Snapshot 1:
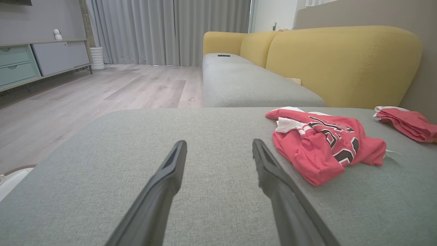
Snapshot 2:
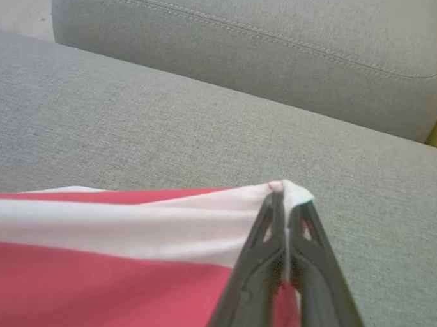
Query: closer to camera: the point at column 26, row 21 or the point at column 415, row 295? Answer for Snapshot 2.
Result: The point at column 415, row 295
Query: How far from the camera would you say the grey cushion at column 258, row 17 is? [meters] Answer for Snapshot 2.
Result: 0.40 m
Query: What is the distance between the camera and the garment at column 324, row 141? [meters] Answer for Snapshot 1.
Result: 0.25 m
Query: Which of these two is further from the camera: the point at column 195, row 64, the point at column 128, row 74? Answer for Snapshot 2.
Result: The point at column 195, row 64
